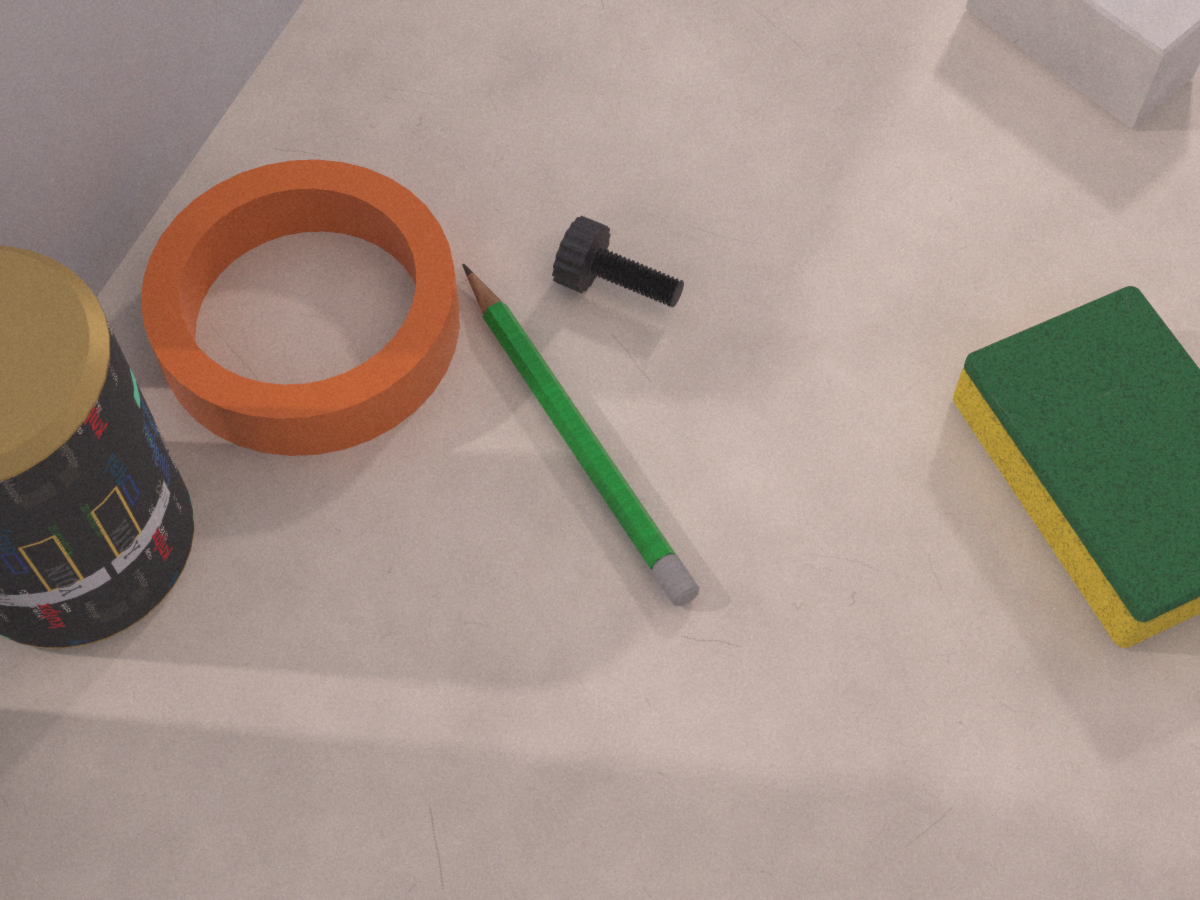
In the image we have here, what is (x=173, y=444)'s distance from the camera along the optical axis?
539 millimetres

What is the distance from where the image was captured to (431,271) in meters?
0.542

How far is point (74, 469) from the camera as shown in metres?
0.430

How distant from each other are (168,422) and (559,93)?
7.30 inches

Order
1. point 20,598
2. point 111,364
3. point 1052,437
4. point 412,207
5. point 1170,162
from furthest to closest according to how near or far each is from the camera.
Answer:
1. point 1170,162
2. point 412,207
3. point 1052,437
4. point 20,598
5. point 111,364

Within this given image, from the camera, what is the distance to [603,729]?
0.493m

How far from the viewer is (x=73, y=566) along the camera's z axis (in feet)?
1.514

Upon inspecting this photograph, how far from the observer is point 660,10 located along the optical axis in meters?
0.628

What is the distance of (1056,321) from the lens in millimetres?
529

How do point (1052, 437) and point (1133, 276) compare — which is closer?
point (1052, 437)

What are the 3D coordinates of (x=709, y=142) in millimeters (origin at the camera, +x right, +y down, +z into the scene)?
(39, -109, 598)

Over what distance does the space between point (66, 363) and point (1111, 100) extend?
37.5cm

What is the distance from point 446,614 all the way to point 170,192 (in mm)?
191

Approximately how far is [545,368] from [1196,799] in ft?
0.772

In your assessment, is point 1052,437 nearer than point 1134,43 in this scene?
Yes

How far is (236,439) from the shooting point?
0.535 metres

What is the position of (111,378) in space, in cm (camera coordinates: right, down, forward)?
(-12.6, -1.8, 43.3)
